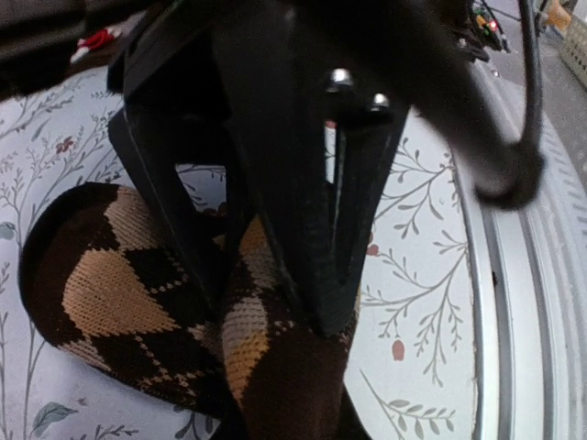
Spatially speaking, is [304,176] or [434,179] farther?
[434,179]

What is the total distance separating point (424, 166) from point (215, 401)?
0.506ft

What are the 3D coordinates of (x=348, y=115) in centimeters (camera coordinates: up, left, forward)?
(2.7, -1.5, 8.0)

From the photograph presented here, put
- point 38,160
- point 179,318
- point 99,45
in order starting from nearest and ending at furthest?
point 179,318 → point 38,160 → point 99,45

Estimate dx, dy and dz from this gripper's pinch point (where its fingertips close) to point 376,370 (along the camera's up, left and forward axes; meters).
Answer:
(-0.007, -0.032, 0.013)

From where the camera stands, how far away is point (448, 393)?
101 mm

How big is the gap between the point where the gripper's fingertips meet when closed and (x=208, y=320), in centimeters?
3.4

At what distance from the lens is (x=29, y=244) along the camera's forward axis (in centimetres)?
9.7

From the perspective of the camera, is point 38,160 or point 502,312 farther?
point 38,160

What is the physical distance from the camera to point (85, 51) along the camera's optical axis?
7.78 inches

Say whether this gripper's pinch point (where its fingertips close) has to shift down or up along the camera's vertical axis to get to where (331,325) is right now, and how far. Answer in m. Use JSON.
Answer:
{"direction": "up", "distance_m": 0.024}

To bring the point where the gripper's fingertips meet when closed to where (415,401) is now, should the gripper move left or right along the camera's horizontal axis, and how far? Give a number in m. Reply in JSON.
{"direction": "right", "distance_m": 0.048}

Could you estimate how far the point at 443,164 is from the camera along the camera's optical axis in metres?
0.168

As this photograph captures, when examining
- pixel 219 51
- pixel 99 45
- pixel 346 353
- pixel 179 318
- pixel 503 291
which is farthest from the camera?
pixel 99 45

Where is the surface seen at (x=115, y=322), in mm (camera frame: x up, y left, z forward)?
(-37, 61, 93)

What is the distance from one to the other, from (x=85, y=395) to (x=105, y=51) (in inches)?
9.74

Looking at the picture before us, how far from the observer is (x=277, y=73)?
5.0 cm

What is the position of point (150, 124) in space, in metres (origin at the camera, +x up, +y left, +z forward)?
(0.030, 0.045, 0.091)

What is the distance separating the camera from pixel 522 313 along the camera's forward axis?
11.9 cm

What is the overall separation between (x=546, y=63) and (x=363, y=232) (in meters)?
0.458

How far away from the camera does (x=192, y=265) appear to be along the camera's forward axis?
9.7cm

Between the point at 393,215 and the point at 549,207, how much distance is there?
0.119 metres

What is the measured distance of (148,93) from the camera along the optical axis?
83 millimetres

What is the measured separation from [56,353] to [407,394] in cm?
14.4

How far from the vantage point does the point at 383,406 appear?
0.099m

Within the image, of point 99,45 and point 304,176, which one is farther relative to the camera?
point 99,45
